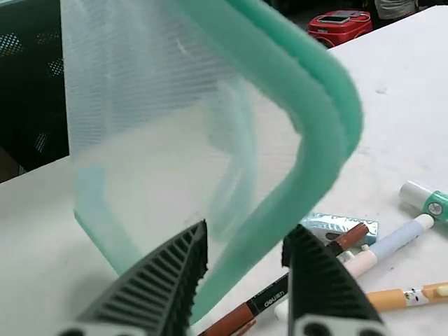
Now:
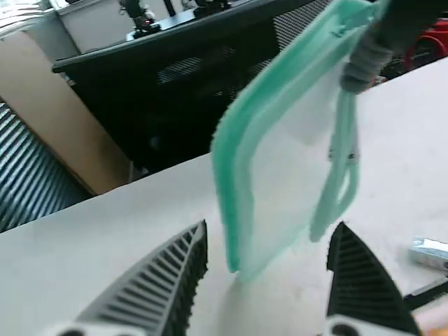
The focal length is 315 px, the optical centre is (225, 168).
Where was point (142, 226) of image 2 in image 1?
[29, 239]
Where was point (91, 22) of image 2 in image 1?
out of view
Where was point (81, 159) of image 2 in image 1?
out of view
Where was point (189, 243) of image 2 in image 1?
on the gripper
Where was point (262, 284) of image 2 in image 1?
hidden
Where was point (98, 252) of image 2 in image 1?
out of view
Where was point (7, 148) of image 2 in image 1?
out of view
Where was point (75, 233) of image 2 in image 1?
out of view
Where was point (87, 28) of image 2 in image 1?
out of view
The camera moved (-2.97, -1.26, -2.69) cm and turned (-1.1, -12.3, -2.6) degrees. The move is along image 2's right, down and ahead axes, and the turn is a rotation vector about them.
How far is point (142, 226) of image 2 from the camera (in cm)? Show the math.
Same point in image 1: (29, 239)
Lens distortion: small
With the camera's turn undone = (29, 239) rotated by (1.1, 12.3, 2.6) degrees = (111, 219)
Disparity in x = 111 - 142 = -31 px
Pixels from centre = 111 - 225 = -114 px
Depth = (focal length · move right - pixels from centre · move ahead) / disparity = (315 · (-2.97) - (-114) · (-2.69)) / (-31) = (-935.55 - 306.66) / (-31) = -1242.21 / (-31) = 40.1 cm
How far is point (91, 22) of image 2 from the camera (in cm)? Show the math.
Same point in image 1: out of view, so can't triangulate
Depth by eye ≈ 128.8 cm
